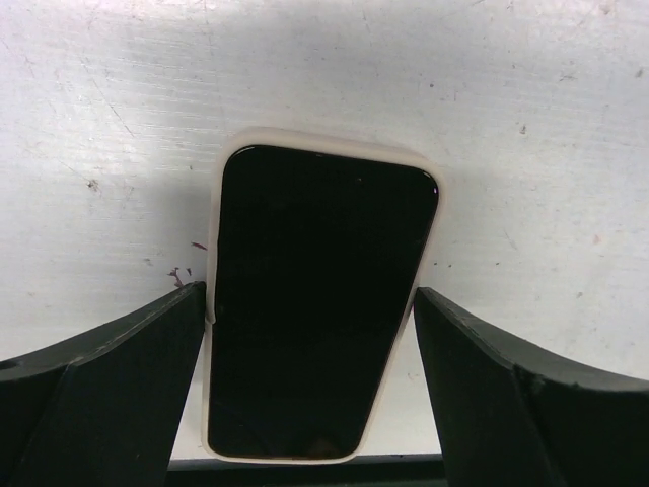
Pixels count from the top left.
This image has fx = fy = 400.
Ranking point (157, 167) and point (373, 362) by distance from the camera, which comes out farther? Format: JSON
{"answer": "point (373, 362)"}
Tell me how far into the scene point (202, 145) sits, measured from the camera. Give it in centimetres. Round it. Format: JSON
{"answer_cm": 13}
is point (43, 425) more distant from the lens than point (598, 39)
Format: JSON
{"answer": false}
